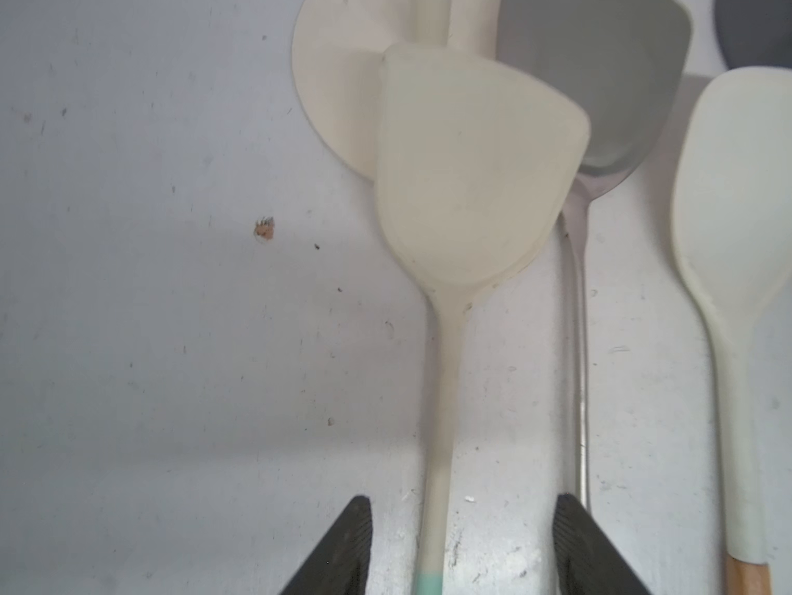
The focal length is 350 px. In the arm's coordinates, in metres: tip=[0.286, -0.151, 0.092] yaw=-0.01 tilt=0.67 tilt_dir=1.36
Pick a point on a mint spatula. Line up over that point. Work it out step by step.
Mint spatula: pixel (474, 176)
Spot straight below the gripper: (421, 445)
Offset right in the image ≈ 0.022 m
Offset up in the image ≈ 0.120 m
Image right, in the arm's axes = (cos(yaw), sin(yaw)) = (cos(-0.01), sin(-0.01)) = (1.000, -0.010)
Image up, in the arm's axes = (-sin(yaw), cos(yaw)) = (0.010, 1.000)
Move = offset right × image right + offset up × image up = 0.022 × (1.000, -0.010) + 0.120 × (0.010, 1.000) = (0.023, 0.120) m
Target = tip + move = (0.286, -0.151) + (0.023, 0.120) = (0.309, -0.031) m
Length of the move = √(0.023² + 0.120²) = 0.122 m
Lined up to begin with (within 0.02 m)? 0.122 ≥ 0.02, so no
